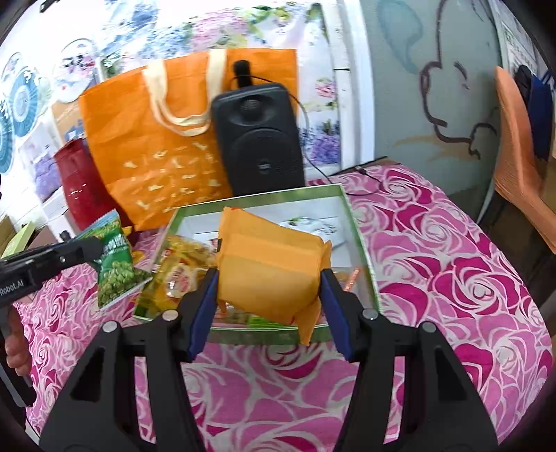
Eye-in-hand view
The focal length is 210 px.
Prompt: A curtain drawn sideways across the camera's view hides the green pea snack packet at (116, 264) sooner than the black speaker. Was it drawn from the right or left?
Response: left

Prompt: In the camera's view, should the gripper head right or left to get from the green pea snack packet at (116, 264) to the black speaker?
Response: right

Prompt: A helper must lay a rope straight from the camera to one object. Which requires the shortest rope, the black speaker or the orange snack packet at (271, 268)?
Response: the orange snack packet

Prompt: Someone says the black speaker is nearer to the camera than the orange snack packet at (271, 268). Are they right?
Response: no

